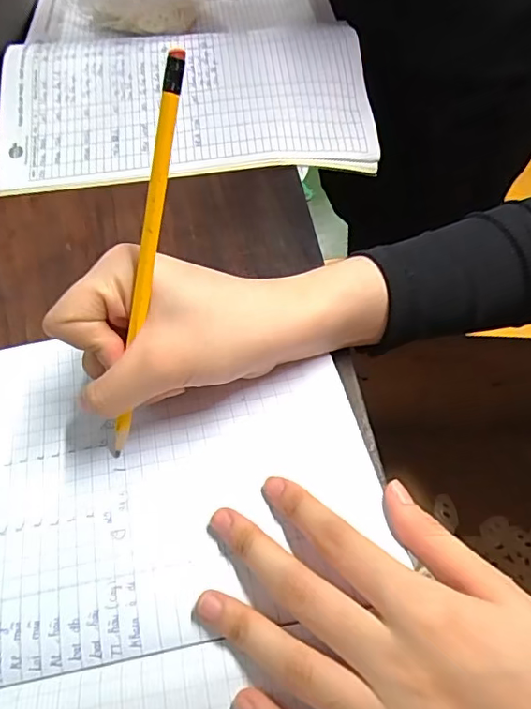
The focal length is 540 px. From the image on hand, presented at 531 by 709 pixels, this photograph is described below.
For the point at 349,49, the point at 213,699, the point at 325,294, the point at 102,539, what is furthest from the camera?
the point at 349,49

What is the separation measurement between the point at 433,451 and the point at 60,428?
323 mm

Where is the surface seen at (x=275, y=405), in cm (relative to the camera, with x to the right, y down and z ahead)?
(0.5, 2.6, 27.9)

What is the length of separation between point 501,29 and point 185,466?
1.476 ft

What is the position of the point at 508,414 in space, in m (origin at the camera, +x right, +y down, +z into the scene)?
(0.193, 0.047, 0.453)

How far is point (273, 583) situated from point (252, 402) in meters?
0.092

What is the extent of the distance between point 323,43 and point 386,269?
0.913 feet

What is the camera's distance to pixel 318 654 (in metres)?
0.203

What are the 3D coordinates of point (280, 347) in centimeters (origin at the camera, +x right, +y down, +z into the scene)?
(0.6, -0.3, 25.4)

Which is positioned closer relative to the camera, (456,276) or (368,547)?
(368,547)

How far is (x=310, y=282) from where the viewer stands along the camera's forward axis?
265mm

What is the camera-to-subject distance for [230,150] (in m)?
0.405

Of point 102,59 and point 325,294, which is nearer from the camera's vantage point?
point 325,294

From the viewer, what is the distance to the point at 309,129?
418 mm

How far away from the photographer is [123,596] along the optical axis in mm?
225

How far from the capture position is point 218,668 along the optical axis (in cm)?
21.2

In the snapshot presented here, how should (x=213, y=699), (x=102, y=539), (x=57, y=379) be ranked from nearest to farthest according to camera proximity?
(x=213, y=699) → (x=102, y=539) → (x=57, y=379)

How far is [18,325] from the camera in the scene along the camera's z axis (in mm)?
323

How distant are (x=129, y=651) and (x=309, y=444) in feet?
0.392

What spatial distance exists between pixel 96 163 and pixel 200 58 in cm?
13.0

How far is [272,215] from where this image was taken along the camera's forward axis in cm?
37.2

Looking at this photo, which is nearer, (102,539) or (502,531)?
(102,539)

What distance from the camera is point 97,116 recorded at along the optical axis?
0.419m
